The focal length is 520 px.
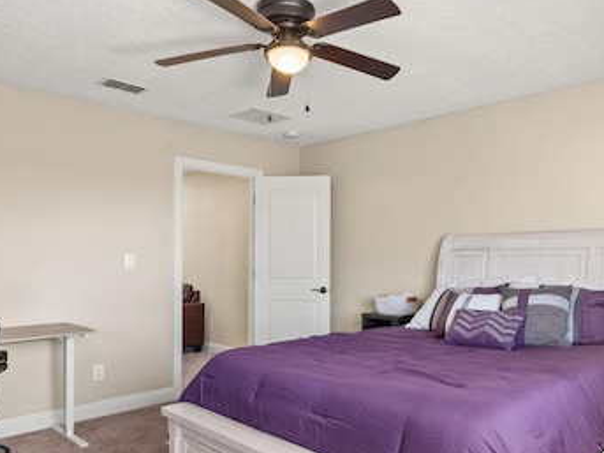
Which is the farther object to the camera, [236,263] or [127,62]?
[236,263]

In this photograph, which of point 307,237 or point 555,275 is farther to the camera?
point 307,237

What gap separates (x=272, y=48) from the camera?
8.11 ft

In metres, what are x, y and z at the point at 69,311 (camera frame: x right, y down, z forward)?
(-1.77, 0.67, 4.36)

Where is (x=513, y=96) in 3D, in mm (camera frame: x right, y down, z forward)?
(1607, -987, 3803)

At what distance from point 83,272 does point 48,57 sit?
167cm

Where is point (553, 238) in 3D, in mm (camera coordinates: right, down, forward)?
(1798, 85, 3484)

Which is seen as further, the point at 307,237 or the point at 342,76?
the point at 307,237

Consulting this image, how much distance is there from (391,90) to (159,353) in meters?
3.01

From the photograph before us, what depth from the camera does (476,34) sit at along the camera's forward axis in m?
2.83

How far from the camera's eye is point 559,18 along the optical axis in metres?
2.58

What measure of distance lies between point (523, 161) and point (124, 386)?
3742mm

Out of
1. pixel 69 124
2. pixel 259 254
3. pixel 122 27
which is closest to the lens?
pixel 122 27

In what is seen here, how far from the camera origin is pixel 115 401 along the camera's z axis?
14.8ft

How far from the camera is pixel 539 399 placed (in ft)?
5.73

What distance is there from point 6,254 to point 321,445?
3.14 m

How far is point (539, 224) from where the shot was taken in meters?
3.66

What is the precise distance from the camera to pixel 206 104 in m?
4.41

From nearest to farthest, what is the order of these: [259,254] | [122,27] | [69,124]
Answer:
[122,27] < [69,124] < [259,254]

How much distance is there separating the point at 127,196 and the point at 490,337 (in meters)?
3.26

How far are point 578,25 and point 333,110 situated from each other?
2.11 metres

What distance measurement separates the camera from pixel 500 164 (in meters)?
3.95

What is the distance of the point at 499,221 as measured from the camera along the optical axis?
155 inches
